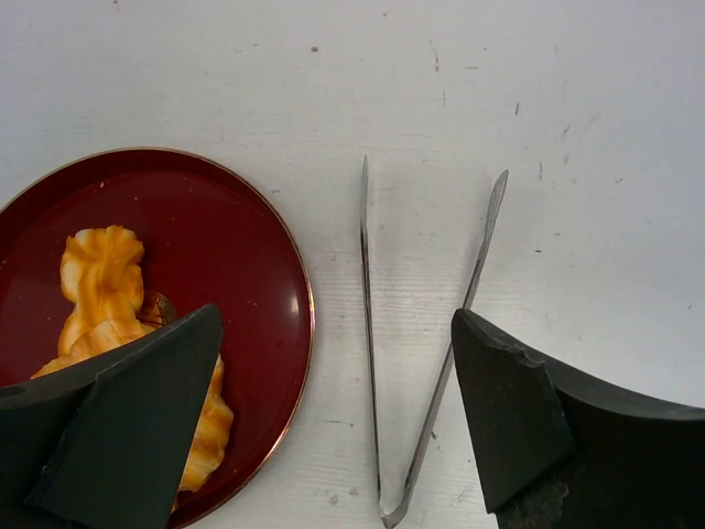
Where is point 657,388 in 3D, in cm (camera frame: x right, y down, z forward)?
(22.9, 8.8, 32.1)

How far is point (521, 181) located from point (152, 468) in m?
0.341

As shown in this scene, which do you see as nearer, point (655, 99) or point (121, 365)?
point (121, 365)

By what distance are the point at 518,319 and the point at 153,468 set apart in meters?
0.294

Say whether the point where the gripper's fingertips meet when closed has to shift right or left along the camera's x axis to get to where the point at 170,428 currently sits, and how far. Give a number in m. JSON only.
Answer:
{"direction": "left", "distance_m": 0.041}

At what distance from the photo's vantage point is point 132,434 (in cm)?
9.3

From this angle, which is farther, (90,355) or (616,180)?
(616,180)

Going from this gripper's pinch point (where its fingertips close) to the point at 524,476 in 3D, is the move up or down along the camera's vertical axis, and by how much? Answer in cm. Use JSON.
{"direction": "down", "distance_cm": 2.6}

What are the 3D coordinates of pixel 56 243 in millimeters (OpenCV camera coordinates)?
(-259, -24, 373)

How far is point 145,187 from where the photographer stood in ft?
1.236

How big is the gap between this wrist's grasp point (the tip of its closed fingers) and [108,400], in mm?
78

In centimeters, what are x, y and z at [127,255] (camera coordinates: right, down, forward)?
(-17.8, -1.2, 33.8)

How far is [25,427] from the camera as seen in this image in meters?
0.063

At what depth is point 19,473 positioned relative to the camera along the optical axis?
6.2 centimetres

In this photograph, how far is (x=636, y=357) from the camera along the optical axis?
32.6cm

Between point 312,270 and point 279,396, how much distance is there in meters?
0.103

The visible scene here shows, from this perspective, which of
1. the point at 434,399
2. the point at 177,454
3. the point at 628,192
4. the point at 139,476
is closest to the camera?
the point at 139,476

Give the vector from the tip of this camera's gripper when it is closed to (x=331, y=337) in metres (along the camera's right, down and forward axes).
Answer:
(-0.011, 0.037, 0.195)

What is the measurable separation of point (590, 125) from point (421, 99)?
0.480 ft

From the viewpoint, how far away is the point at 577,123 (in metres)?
0.366

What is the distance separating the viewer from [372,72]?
1.273ft

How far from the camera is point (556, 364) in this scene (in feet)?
0.320

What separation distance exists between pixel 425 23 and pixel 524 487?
1.346 ft

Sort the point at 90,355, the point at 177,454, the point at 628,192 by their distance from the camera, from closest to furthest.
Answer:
the point at 177,454
the point at 90,355
the point at 628,192

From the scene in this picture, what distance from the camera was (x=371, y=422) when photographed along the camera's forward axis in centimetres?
33.0

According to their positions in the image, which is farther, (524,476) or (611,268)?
(611,268)

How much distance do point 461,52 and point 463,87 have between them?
3.6 centimetres
